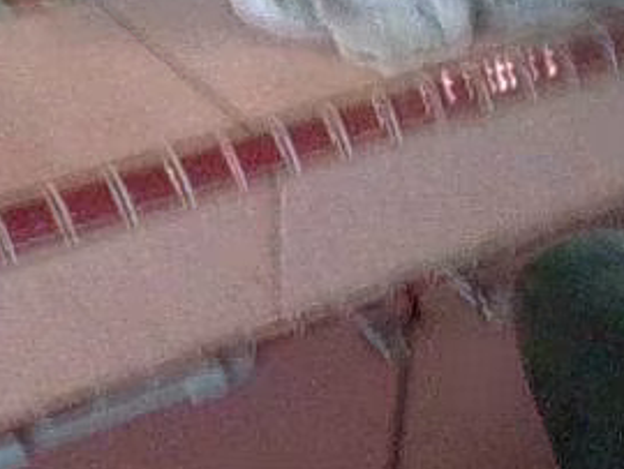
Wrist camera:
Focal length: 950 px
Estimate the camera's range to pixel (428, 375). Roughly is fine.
0.52 meters
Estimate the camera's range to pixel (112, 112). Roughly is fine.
0.30 meters
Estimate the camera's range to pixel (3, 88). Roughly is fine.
0.31 meters
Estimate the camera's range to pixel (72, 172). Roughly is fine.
0.27 meters
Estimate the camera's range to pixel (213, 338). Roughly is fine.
0.34 meters
